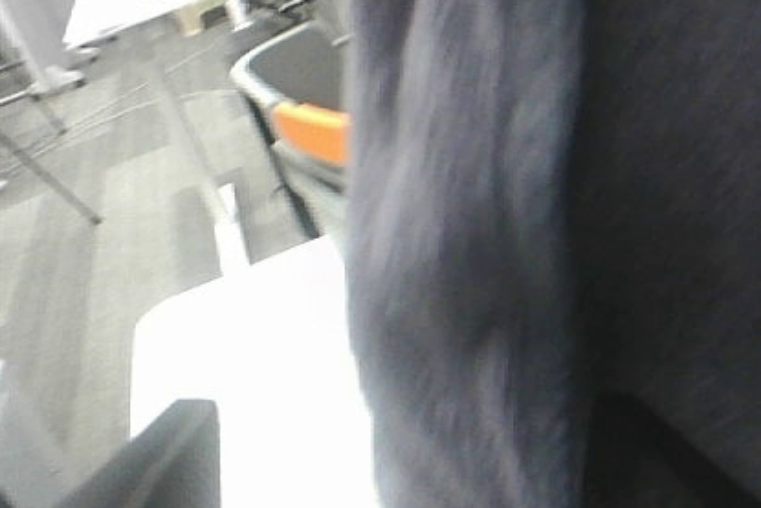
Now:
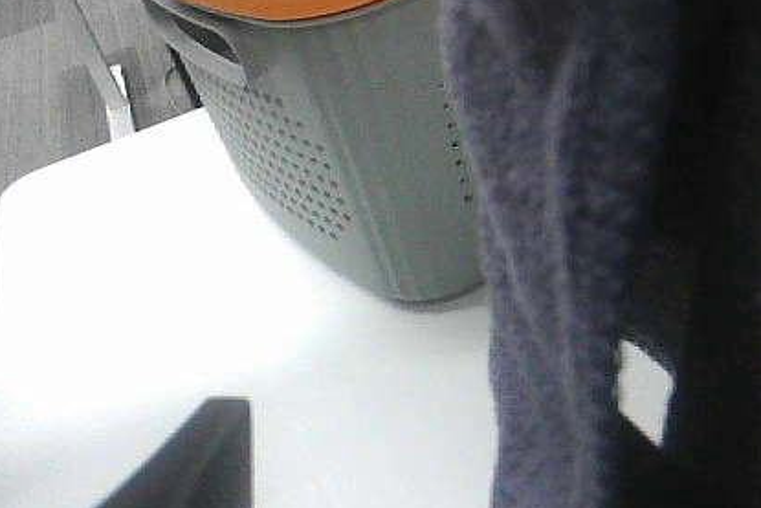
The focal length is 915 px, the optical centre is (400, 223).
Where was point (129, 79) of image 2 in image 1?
[238, 199]
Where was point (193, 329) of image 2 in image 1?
[319, 452]
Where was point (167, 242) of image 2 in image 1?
[293, 368]
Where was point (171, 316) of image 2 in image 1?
[298, 439]
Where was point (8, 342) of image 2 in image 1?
hidden
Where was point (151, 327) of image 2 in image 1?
[280, 450]
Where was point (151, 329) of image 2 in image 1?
[280, 452]
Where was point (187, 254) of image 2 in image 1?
[312, 378]
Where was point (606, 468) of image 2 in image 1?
on the gripper
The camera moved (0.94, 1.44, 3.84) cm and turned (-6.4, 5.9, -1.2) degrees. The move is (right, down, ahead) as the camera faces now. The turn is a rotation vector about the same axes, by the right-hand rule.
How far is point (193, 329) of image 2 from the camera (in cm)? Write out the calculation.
Same point in image 1: (319, 452)
Lens distortion: small
Without the rotation = (319, 452) rotated by (6.4, -5.9, 1.2) degrees = (222, 346)
Disparity in x = 222 - 193 = 29 px
Pixels from centre = 222 - 400 = -178 px
Depth = (focal length × move right - pixels from centre × move ahead) / disparity = (915 × 0.94 - (-178) × 3.84) / 29 = (860.1 - (-683.52)) / 29 = 1543.62 / 29 = 53.2 cm
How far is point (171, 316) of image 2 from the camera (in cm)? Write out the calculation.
Same point in image 1: (298, 439)
Lens distortion: small
Without the rotation = (298, 439) rotated by (6.4, -5.9, 1.2) degrees = (201, 333)
Disparity in x = 201 - 171 = 30 px
Pixels from centre = 201 - 400 = -199 px
Depth = (focal length × move right - pixels from centre × move ahead) / disparity = (915 × 0.94 - (-199) × 3.84) / 30 = (860.1 - (-764.16)) / 30 = 1624.26 / 30 = 54.1 cm
